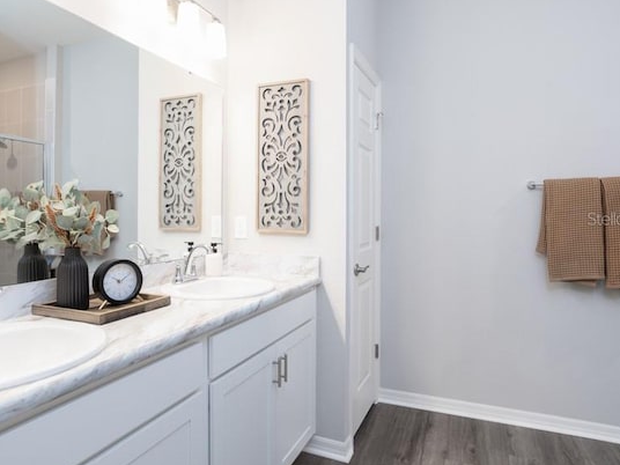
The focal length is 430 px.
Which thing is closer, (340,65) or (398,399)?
(340,65)

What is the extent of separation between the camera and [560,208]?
2281 millimetres

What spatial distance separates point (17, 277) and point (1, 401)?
669mm

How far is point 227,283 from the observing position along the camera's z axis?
77.8 inches

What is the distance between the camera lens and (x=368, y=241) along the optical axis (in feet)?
8.07

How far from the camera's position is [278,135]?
2145mm

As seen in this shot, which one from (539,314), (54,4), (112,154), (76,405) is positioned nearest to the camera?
(76,405)

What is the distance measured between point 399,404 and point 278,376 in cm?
129

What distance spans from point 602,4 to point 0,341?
2.97 meters

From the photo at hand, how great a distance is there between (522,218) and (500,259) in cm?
26

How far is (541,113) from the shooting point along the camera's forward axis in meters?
2.38

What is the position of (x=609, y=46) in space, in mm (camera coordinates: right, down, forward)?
(1541, -961, 2262)

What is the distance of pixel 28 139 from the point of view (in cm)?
130

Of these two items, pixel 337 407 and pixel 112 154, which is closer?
pixel 112 154

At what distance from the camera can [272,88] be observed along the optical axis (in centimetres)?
215

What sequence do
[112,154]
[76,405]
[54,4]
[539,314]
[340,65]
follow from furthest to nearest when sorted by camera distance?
[539,314] → [340,65] → [112,154] → [54,4] → [76,405]

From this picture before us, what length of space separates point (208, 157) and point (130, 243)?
635 millimetres

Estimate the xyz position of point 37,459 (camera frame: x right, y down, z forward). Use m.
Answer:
(-0.50, 0.41, 0.79)

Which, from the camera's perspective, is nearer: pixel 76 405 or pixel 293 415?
pixel 76 405

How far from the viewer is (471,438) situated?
91.0 inches

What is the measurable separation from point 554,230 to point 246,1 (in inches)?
78.6

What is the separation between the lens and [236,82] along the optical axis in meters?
2.25

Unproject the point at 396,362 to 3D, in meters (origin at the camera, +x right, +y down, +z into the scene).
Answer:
(0.53, 0.80, 2.71)
